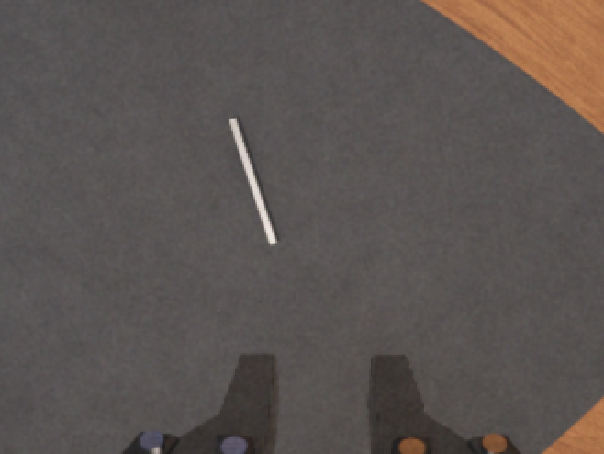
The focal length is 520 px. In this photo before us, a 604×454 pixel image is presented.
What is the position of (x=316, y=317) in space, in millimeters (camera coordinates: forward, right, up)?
(247, 7, -43)

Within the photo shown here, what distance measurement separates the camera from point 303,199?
8.66 inches

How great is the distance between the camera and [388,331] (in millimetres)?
248

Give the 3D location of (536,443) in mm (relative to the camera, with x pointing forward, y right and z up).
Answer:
(283, 146, -136)

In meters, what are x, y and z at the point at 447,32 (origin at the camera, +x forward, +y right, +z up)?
(0.185, 0.055, 0.075)

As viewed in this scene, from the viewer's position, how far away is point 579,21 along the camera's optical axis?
31.45 inches

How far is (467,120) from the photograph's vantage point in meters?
0.200

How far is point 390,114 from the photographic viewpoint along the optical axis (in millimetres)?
201

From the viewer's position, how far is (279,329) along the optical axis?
25.2 centimetres

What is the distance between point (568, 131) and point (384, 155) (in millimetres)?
80

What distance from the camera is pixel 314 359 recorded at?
0.849 ft

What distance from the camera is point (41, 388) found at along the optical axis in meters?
0.287

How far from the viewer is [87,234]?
0.235 metres
